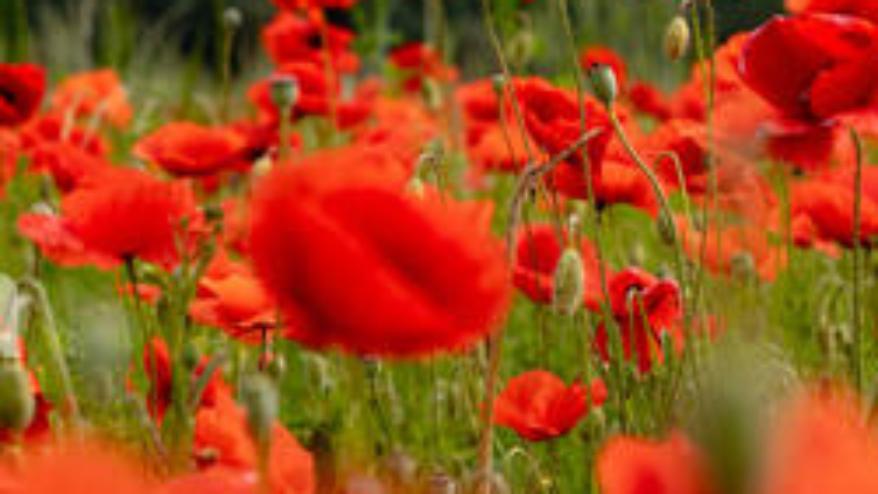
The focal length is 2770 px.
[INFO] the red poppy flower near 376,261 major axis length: 7.0 centimeters
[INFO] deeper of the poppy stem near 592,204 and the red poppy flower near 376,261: The poppy stem
